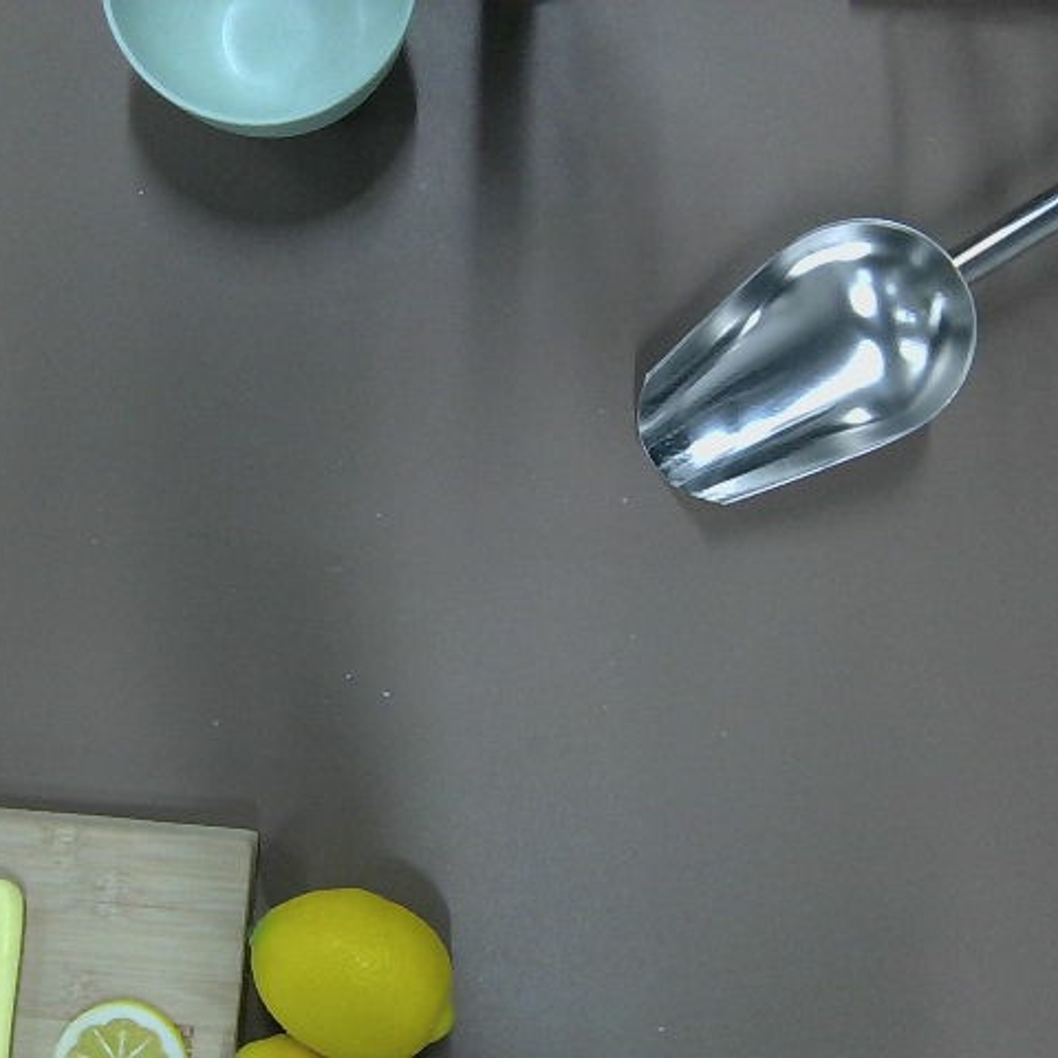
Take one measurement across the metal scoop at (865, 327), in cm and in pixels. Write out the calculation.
True size ≈ 20.3 cm
Endpoints: (665, 478), (1050, 189)
Size in the image = √((1050 − 665)² + (478 − 189)²) = 481 px
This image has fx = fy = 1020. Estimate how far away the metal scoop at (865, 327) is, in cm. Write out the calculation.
Depth = focal length × true size ÷ size in the image = 1020 × 20.3 ÷ 481 = 43.0 cm
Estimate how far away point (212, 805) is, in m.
0.469
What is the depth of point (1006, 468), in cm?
47.7
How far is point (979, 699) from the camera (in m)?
0.472
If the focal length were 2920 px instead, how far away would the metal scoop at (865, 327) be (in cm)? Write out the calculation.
Depth = focal length × true size ÷ size in the image = 2920 × 20.3 ÷ 481 = 123.2 cm
